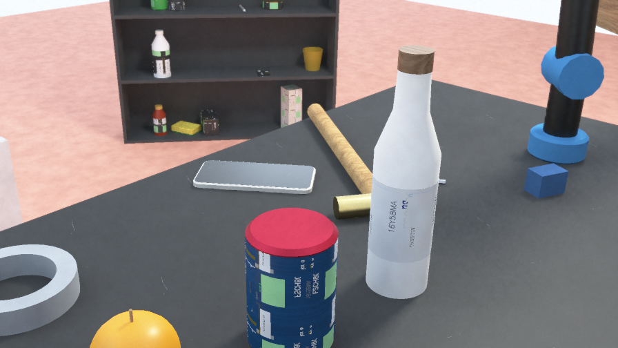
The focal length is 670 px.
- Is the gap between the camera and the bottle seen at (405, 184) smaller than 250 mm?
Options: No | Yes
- No
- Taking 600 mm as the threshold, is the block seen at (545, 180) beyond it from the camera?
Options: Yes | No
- Yes
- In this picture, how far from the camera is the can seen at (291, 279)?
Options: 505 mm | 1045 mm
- 505 mm
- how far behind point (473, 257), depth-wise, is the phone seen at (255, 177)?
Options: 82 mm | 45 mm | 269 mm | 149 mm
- 149 mm
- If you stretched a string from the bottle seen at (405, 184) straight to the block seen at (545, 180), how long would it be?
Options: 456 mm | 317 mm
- 317 mm
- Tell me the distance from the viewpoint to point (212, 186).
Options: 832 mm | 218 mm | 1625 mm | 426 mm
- 832 mm
